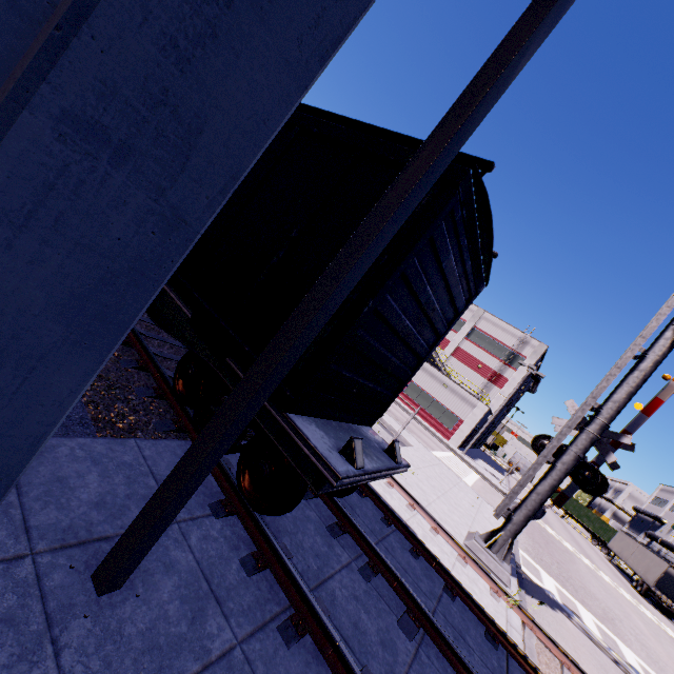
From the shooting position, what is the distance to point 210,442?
8.01 feet

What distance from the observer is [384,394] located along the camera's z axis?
5.80 meters

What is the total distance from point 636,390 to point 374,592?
863 cm

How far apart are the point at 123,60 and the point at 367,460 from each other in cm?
426

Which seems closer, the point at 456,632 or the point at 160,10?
the point at 160,10

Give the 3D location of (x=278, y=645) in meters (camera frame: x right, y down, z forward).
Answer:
(-0.54, 2.83, 3.10)

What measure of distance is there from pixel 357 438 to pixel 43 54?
3.81 m

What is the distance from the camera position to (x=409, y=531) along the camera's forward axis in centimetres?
689

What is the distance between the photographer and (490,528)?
504 inches

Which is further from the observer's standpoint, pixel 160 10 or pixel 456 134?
pixel 456 134

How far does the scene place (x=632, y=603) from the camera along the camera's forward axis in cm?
2288

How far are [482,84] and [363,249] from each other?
1.39 m

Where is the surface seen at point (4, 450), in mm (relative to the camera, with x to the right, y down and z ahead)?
(-2014, 686, 2043)

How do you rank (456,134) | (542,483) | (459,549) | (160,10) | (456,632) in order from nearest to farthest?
(160,10)
(456,134)
(456,632)
(459,549)
(542,483)

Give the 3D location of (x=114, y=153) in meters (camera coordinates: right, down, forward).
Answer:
(-1.07, -0.88, 1.61)

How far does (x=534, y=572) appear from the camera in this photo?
12672 mm

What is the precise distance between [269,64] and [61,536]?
12.0ft

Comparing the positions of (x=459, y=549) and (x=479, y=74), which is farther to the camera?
(x=459, y=549)

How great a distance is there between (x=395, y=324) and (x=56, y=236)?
362 cm

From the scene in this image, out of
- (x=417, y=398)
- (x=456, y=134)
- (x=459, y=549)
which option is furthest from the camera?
(x=417, y=398)

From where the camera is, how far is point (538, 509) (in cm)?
895

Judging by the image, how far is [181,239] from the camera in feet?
6.77

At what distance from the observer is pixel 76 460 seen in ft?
11.0
